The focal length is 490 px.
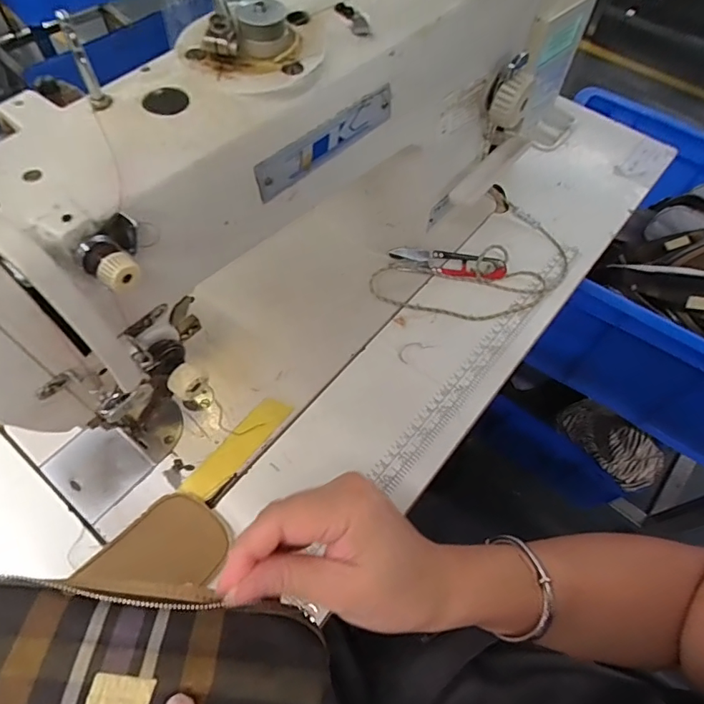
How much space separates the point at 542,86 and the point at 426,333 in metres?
0.252

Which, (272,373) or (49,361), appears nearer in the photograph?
(49,361)

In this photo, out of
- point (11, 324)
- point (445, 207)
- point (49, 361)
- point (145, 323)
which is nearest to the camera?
point (11, 324)

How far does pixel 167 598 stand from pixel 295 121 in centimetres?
24.6

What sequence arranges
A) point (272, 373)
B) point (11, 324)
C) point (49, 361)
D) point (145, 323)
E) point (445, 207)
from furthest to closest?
1. point (445, 207)
2. point (272, 373)
3. point (145, 323)
4. point (49, 361)
5. point (11, 324)

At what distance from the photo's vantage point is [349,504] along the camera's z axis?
0.816ft

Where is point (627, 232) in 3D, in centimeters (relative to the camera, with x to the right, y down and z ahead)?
(39.2, -17.1, 70.4)

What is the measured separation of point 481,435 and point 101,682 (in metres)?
0.914

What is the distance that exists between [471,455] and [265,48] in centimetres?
93.6

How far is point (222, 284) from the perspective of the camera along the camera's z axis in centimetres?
44.3

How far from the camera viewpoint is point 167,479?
1.206 ft

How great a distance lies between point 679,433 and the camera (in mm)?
642

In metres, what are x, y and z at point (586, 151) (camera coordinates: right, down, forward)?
(0.263, -0.225, 0.554)

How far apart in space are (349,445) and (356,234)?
0.195 meters

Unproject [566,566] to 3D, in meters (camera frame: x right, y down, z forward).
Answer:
(0.135, 0.135, 0.310)

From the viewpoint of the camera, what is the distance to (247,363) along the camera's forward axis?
419 millimetres

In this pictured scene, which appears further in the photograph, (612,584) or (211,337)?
(211,337)

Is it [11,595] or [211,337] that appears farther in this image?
[211,337]

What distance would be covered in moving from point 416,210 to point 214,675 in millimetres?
370

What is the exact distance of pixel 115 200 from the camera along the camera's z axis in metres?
0.212

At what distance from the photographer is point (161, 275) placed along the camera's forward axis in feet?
0.808

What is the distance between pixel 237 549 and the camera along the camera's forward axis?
241 mm

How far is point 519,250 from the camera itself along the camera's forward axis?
0.486 m
